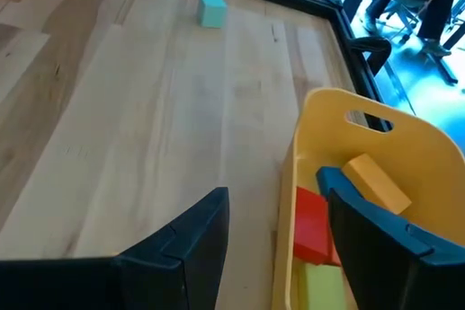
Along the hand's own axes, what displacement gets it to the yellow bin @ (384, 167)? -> Right: 11.4 cm; down: 5.9 cm; forward: 16.1 cm.
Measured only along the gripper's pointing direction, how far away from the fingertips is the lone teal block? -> 31.2 cm.
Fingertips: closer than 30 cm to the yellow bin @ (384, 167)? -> Yes.
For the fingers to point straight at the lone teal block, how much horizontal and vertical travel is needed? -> Left: 6.6 cm; up: 9.2 cm.
